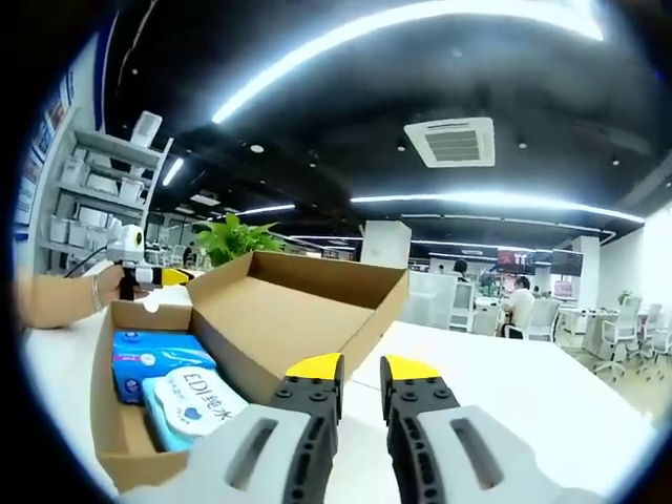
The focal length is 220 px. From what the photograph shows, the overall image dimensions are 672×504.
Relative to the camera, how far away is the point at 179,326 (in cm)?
25.1

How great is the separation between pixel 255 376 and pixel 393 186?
3.816m

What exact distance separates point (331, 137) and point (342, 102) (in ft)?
2.217

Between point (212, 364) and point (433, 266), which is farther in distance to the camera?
point (433, 266)

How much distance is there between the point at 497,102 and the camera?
138.9cm

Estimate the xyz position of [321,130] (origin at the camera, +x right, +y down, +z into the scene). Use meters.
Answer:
(-0.419, -1.586, 2.460)

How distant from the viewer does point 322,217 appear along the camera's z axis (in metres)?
5.254

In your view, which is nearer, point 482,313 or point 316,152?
point 482,313

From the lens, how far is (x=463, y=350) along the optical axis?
1.795 feet

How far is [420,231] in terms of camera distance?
5732mm

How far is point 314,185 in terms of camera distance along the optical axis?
4.064 meters

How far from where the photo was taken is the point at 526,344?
0.558 meters

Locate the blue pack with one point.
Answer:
(152, 352)

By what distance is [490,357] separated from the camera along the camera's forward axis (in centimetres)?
46.8

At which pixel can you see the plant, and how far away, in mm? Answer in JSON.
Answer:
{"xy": [231, 239], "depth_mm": 680}

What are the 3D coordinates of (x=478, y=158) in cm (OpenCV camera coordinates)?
(146.9, -116.3, 214.6)

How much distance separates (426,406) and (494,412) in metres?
0.299

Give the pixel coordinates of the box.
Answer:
(105,420)

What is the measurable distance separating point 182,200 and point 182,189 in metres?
0.462

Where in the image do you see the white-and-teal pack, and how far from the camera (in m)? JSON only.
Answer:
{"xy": [194, 404], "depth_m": 0.106}

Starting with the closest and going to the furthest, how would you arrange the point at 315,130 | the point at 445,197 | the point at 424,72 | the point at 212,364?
the point at 212,364 → the point at 424,72 → the point at 315,130 → the point at 445,197
